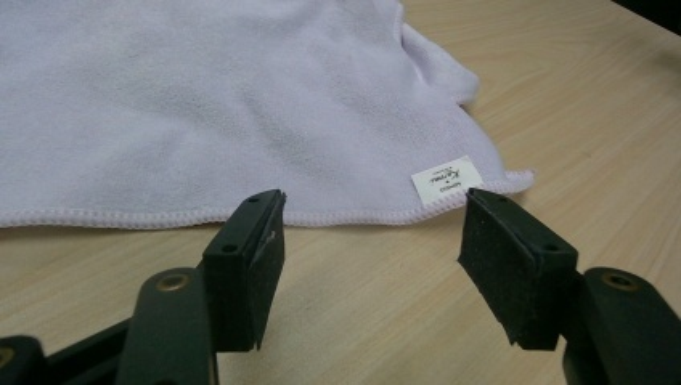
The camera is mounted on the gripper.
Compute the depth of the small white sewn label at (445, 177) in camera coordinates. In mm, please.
Looks like 199 mm.
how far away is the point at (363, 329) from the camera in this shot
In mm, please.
Approximately 136 mm.
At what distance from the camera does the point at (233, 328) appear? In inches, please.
Maybe 2.8 in.
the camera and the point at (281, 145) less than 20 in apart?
yes
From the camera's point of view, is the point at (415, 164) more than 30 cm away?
no
